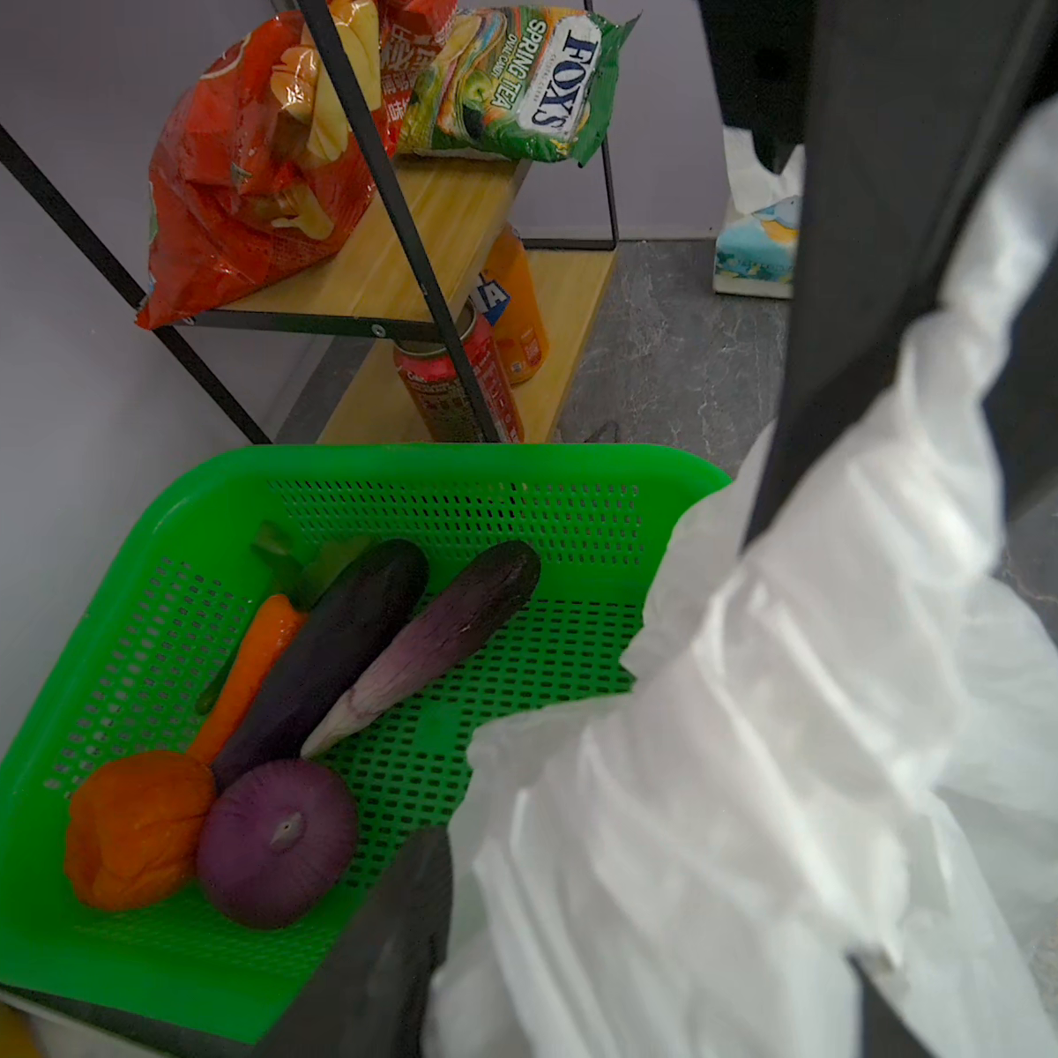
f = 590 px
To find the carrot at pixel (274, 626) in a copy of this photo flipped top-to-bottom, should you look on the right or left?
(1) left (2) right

1

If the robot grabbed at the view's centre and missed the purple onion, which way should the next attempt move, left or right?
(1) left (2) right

1

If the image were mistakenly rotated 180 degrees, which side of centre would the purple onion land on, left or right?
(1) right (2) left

1

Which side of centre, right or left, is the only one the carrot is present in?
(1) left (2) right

1

